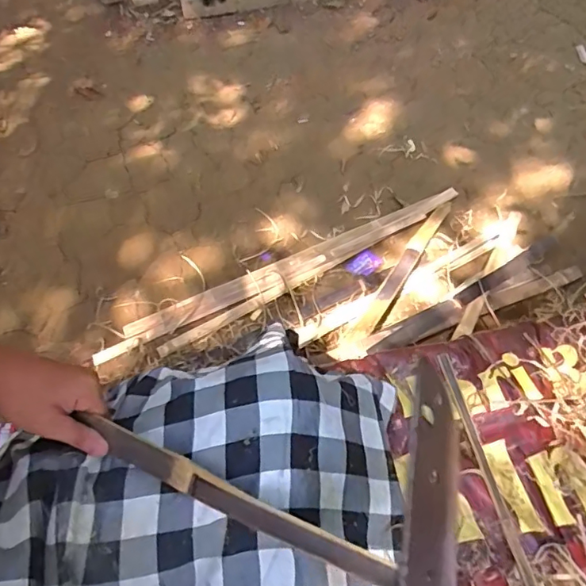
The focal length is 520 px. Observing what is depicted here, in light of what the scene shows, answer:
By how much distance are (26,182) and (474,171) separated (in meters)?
1.373

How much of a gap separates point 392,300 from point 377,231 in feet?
0.971

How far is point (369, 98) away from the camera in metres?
1.636

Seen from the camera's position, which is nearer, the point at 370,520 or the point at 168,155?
the point at 370,520

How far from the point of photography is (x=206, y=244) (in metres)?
1.412

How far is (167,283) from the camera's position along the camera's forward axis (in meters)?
1.351

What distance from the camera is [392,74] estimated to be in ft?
5.567

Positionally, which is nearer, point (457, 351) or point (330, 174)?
point (457, 351)

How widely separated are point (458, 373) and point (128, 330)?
2.714 ft

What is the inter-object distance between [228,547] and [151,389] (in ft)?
0.592

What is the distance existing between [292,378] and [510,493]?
32.3 centimetres

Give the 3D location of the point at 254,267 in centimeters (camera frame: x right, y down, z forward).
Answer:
(-9.7, -6.7, 133.1)

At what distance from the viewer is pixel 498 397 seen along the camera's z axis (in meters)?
0.672

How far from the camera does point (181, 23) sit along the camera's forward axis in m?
1.945

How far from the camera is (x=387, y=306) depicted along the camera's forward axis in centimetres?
109.9

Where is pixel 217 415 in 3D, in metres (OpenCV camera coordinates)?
(-0.066, 0.107, 0.468)

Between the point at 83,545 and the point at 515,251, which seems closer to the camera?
the point at 83,545

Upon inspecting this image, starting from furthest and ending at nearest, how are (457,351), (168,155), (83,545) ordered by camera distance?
(168,155) > (457,351) > (83,545)

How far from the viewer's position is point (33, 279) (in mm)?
1414

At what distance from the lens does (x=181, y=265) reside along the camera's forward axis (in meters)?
1.380

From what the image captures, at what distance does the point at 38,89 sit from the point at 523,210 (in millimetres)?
1728

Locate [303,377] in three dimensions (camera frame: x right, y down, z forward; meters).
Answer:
(0.009, 0.077, 0.489)

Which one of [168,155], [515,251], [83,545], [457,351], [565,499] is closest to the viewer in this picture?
[83,545]
